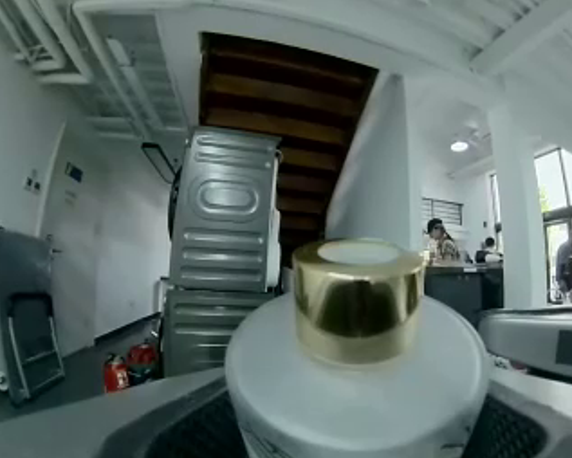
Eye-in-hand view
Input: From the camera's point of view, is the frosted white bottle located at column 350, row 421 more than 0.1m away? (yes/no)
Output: no
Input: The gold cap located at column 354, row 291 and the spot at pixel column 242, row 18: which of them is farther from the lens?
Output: the spot at pixel column 242, row 18
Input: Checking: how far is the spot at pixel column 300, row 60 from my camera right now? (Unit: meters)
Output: 1.76m
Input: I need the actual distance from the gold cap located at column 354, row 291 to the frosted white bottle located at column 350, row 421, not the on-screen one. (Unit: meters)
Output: 0.04m
